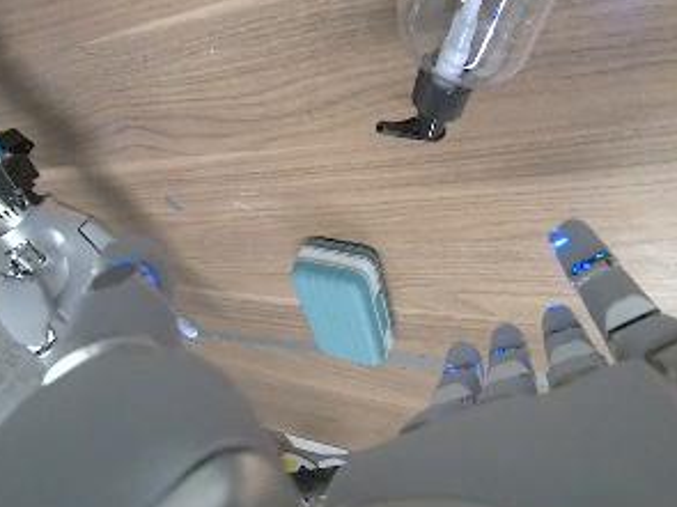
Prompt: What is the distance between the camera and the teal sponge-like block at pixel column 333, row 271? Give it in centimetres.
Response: 43.6 cm

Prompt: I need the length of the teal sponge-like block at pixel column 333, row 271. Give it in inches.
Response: 4.7 in

